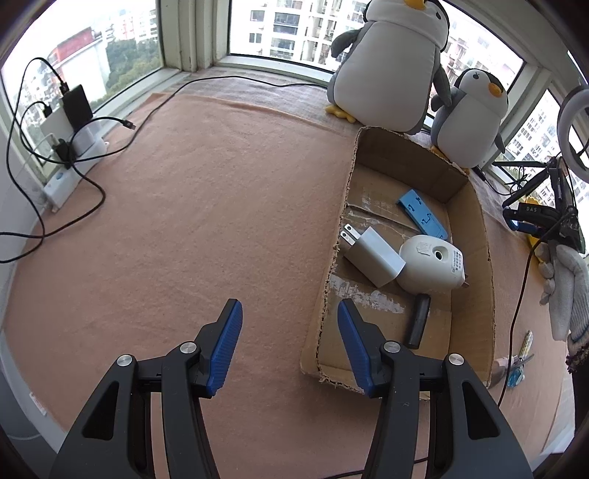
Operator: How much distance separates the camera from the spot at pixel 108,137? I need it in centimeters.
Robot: 25.2 centimeters
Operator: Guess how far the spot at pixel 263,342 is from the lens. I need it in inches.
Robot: 6.7 inches
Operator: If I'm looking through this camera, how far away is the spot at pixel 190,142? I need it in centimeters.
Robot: 25.9 centimeters
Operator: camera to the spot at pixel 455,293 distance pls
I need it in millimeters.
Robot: 202 millimeters
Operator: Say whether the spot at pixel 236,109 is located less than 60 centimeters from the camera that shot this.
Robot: yes
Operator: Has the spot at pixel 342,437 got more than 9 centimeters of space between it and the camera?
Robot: yes
